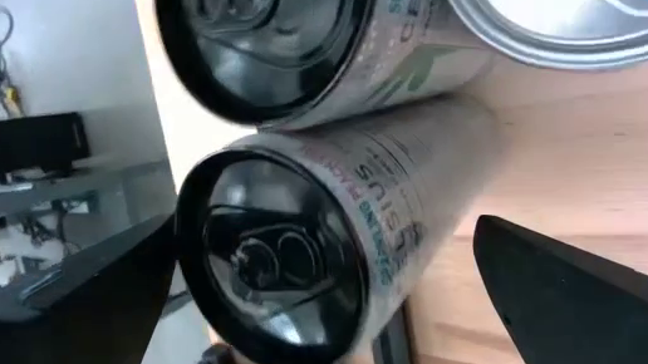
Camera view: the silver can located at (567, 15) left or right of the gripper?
right
